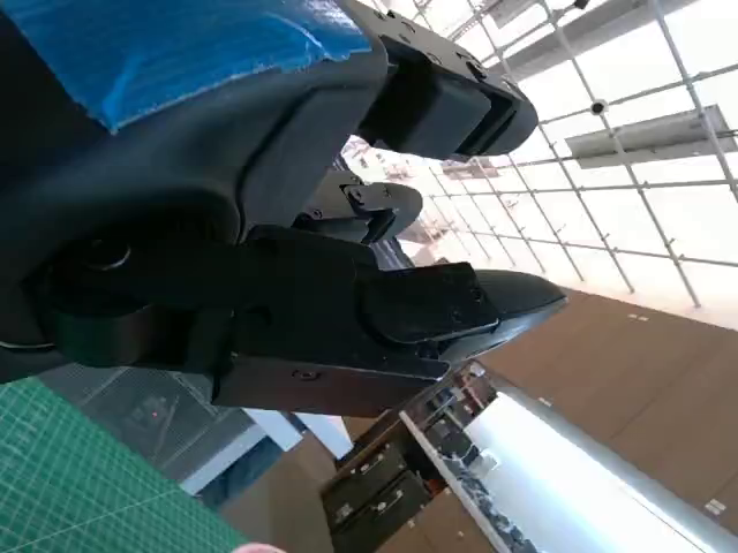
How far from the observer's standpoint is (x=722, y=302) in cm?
258.6

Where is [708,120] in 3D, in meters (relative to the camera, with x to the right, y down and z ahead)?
(1.570, -0.733, 2.060)

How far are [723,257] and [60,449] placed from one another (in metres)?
3.026

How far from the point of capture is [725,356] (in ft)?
6.290

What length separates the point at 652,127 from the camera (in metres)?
2.314

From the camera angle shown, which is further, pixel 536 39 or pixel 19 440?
pixel 536 39

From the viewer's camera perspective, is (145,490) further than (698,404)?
No

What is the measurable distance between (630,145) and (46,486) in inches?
114.29

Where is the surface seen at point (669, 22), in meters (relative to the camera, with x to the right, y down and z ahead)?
(1.312, -1.118, 1.947)

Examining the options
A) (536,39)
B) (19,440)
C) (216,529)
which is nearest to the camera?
(19,440)

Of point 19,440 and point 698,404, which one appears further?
point 698,404

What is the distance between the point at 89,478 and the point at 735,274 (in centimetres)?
304.0

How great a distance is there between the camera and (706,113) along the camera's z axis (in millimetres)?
2055

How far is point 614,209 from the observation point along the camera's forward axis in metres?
2.902

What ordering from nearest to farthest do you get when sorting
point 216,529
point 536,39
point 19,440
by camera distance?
point 19,440
point 216,529
point 536,39

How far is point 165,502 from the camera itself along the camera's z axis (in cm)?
38.9

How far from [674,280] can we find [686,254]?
253 mm

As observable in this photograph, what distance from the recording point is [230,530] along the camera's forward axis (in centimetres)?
44.3

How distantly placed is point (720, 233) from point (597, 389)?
109.6 cm

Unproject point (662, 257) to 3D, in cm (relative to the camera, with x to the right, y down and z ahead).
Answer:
(183.2, -13.6, 278.3)

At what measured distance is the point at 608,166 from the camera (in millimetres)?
2719

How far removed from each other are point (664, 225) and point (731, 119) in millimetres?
770

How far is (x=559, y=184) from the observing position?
10.519 feet
